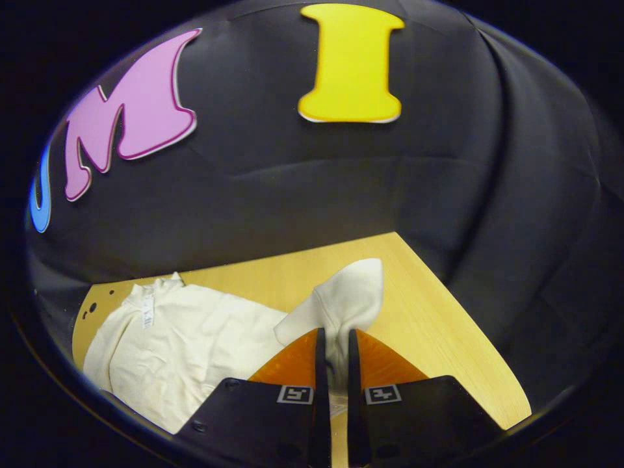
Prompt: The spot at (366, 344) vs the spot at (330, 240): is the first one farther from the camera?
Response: no

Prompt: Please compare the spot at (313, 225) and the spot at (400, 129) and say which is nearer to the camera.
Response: It's the spot at (400, 129).

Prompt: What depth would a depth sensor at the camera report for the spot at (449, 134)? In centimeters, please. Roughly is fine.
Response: It's roughly 36 centimeters from the lens.

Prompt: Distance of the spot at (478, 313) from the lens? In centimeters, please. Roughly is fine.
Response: Somewhere near 45 centimeters.

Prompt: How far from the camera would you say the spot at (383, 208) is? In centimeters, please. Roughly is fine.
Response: It's roughly 47 centimeters from the lens.

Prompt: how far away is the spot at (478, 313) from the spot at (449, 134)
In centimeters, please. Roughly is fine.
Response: They're about 60 centimeters apart.

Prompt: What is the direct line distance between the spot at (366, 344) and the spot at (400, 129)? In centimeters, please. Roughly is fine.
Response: Around 43 centimeters.

